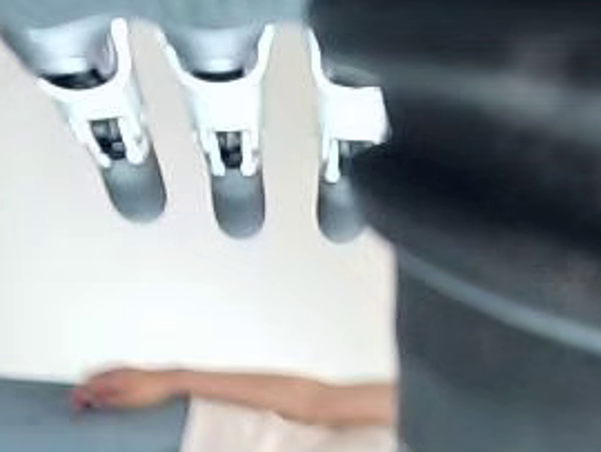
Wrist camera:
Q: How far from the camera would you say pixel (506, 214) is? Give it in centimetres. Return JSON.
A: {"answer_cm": 9.5}
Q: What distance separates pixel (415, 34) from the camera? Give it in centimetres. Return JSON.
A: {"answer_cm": 8.2}
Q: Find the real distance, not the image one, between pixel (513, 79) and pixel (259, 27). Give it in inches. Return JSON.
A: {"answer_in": 1.4}
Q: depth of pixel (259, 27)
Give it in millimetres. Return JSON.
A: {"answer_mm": 95}
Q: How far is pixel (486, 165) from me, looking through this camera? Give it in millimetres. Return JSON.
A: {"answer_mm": 93}
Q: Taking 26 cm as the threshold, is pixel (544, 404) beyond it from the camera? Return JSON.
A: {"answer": false}
